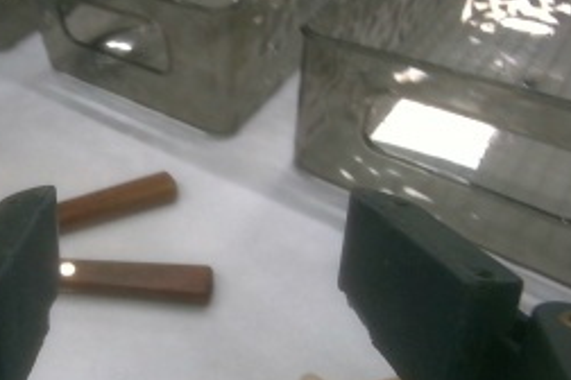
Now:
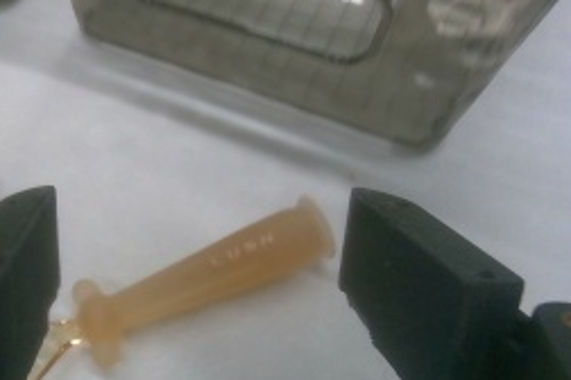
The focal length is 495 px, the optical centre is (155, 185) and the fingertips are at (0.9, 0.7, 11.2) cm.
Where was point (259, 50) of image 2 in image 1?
[466, 200]
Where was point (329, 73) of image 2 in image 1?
[535, 230]
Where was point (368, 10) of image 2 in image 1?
out of view
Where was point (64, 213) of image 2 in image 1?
[283, 314]
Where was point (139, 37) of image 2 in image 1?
[349, 177]
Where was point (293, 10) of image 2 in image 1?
[516, 171]
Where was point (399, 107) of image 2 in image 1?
out of view
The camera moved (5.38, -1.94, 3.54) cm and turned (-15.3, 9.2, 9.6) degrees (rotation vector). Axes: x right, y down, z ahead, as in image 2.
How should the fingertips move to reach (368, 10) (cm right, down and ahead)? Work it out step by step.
Same point in image 1: out of view, so can't triangulate
Estimated depth ≈ 13.6 cm
Right of the camera = (x - centre x) × depth / focal length = (368 - 155) × 13.6 / 495 = 5.9 cm
Down from the camera = (y - centre y) × depth / focal length = (10 - 185) × 13.6 / 495 = -4.8 cm
From the fingertips = (right, down, depth) - fingertips = (5.9, -4.8, 13.6) - (0.9, 0.7, 11.2) = (5.0, -5.5, 2.4) cm
Between the fingers? no
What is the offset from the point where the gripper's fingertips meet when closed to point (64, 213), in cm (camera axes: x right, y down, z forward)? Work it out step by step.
Same point in image 1: (283, 314)
Lens distortion: small
Without the rotation = (283, 314) rotated by (15.3, -9.2, -9.6) degrees = (206, 162)
Disparity in x = 206 - 64 = 142 px
Pixels from centre = 206 - 155 = 51 px
Depth = (focal length × move right - pixels from centre × move ahead) / disparity = (495 × 5.38 - 51 × 3.54) / 142 = (2663.1 - 180.54) / 142 = 2482.56 / 142 = 17.5 cm
Right of the camera = (x - centre x) × depth / focal length = (64 - 155) × 17.5 / 495 = -3.2 cm
Down from the camera = (y - centre y) × depth / focal length = (213 - 185) × 17.5 / 495 = 1.0 cm
From the fingertips = (right, down, depth) - fingertips = (-3.2, 1.0, 17.5) - (0.9, 0.7, 11.2) = (-4.1, 0.3, 6.3) cm
Between the fingers? no
